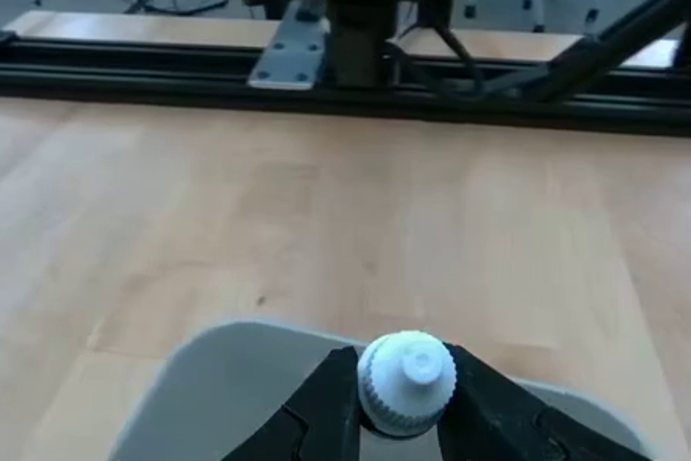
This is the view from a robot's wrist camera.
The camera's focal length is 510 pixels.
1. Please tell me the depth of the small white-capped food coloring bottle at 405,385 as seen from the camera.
~3.2 inches
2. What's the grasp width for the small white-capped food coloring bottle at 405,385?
~0.7 inches
